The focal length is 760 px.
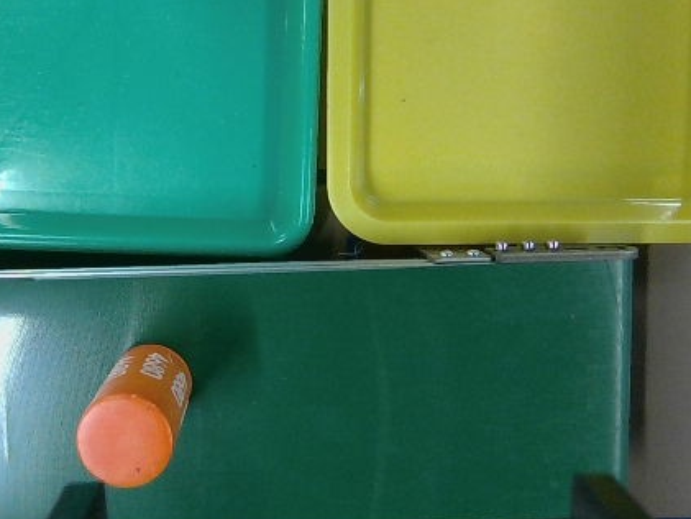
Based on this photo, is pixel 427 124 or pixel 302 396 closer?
pixel 302 396

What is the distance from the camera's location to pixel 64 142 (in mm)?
466

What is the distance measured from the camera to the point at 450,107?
48.4cm

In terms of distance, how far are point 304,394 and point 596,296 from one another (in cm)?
17.1

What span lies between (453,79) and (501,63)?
31mm

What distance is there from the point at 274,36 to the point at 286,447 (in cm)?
24.6

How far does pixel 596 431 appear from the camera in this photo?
45.1 centimetres

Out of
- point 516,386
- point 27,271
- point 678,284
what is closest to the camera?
point 27,271

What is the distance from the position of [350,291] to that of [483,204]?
121mm

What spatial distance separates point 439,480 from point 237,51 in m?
0.281

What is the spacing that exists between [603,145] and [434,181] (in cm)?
10.9

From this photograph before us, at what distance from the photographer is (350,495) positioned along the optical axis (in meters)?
0.443

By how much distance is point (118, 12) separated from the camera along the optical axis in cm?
45.6

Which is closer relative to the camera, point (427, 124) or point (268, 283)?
point (268, 283)

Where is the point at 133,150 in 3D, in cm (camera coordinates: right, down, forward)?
(-13.3, -6.9, 47.0)

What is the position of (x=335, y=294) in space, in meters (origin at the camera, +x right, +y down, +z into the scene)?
(-0.006, 0.019, 0.424)

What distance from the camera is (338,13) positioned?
1.460 feet

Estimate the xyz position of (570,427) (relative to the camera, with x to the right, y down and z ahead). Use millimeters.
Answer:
(126, 94, 449)

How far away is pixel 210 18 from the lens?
18.16 inches

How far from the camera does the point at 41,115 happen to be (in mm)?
462

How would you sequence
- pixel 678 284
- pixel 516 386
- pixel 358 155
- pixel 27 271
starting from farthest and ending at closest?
pixel 678 284 → pixel 358 155 → pixel 516 386 → pixel 27 271

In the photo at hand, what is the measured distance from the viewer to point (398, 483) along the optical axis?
44.4cm

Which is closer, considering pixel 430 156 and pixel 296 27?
pixel 296 27
